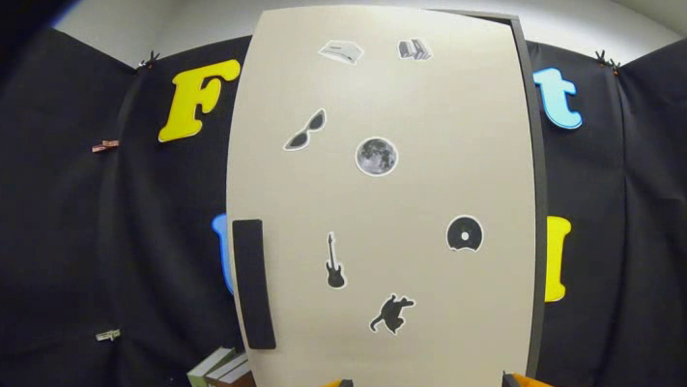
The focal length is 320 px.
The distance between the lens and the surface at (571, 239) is 32.7 centimetres.
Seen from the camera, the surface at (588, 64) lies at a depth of 34.8 centimetres.
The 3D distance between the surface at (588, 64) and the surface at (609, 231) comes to 30.6 centimetres.
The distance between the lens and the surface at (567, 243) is 32.8 centimetres.
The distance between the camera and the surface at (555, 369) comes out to 30.5 centimetres.
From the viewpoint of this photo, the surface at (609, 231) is 31.7 centimetres away.
